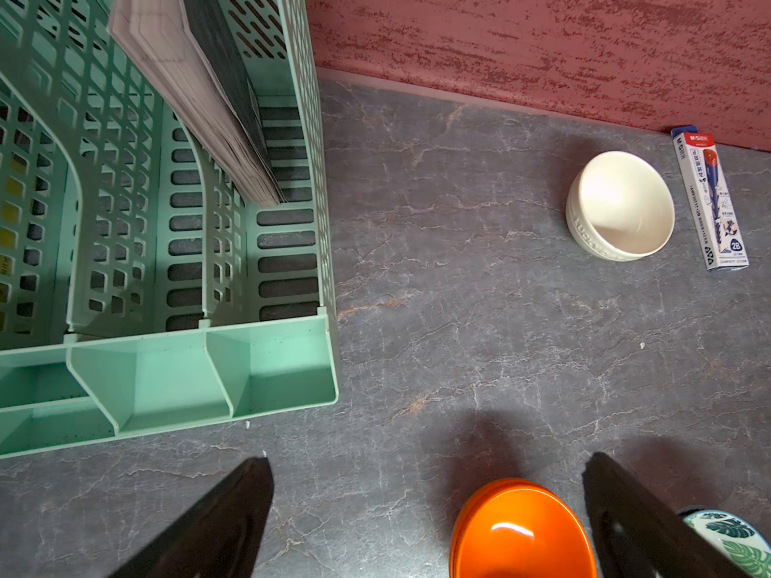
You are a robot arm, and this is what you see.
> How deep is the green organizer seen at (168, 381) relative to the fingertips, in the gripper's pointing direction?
145 mm.
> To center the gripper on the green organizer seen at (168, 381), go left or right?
Left.
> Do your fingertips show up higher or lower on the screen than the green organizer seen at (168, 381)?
Lower.
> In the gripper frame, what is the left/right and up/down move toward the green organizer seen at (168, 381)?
Left by 215 mm / down by 100 mm.
